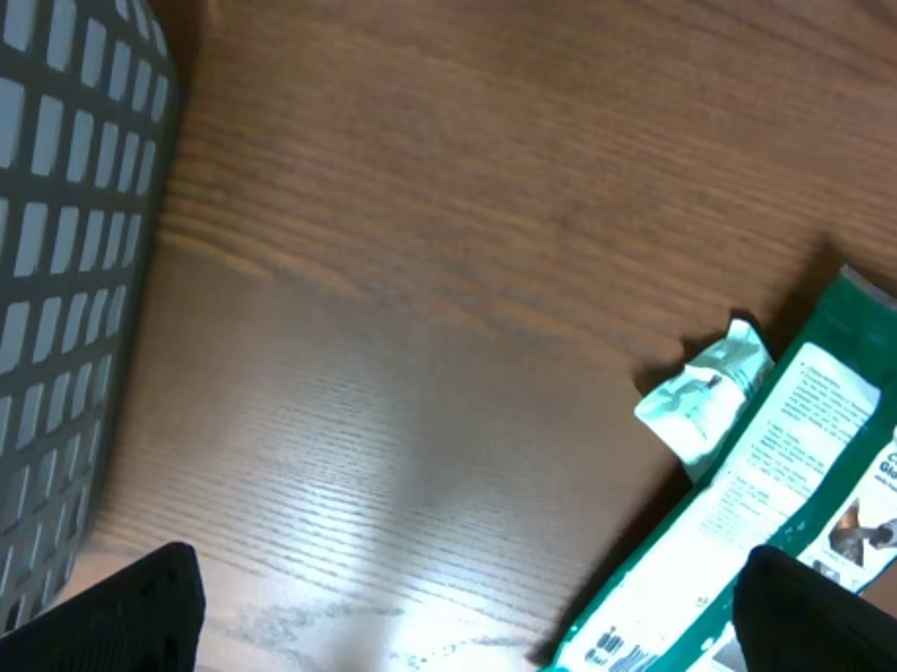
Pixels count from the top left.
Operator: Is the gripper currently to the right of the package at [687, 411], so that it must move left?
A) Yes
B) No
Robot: B) No
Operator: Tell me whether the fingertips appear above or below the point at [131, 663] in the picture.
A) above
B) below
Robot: A) above
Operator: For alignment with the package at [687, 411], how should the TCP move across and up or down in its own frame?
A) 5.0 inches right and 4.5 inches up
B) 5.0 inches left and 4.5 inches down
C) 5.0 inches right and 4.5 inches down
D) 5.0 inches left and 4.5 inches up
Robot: C) 5.0 inches right and 4.5 inches down
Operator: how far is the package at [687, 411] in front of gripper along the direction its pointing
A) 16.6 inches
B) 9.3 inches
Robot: B) 9.3 inches
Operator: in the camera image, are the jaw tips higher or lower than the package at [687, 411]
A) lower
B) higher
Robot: A) lower
